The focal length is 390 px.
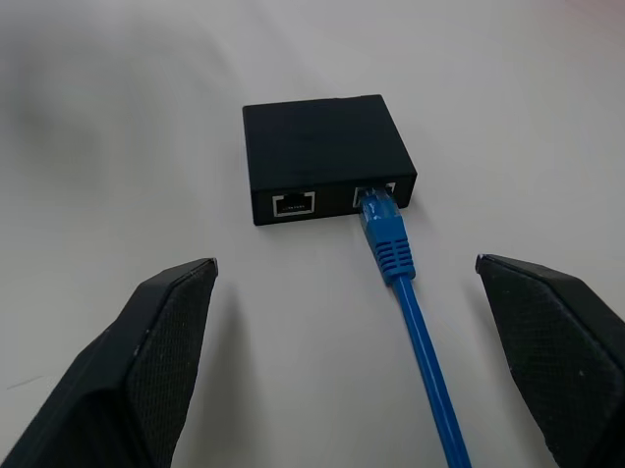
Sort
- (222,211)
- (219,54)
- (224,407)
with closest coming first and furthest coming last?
(224,407) → (222,211) → (219,54)

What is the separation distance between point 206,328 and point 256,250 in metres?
0.031

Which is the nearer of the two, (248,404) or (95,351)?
(95,351)

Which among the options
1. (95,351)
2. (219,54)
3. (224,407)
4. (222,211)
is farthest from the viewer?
(219,54)

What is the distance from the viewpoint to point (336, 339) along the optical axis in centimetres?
11.1

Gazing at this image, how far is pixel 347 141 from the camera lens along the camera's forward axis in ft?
0.444

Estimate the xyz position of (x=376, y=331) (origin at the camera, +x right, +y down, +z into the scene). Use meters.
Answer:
(0.019, 0.028, 0.113)

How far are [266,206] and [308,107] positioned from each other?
4.5 cm

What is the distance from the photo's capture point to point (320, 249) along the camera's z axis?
131mm

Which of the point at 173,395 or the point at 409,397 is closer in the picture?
the point at 173,395

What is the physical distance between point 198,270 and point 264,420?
42 millimetres

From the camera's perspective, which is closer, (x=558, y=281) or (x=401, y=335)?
(x=558, y=281)

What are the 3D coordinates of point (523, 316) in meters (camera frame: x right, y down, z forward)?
(0.044, 0.017, 0.080)

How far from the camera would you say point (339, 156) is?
0.429ft

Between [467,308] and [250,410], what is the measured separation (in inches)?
2.73

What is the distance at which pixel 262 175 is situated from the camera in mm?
125

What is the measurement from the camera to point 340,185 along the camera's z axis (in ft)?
0.413

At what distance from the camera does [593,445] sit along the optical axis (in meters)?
0.061

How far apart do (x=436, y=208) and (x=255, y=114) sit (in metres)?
0.075

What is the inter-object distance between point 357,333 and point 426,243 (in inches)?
1.64

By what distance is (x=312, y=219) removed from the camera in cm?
13.9

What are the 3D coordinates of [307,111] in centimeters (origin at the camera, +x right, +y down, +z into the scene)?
(-0.2, -4.6, 14.4)

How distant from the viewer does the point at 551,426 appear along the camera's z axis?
0.229 ft
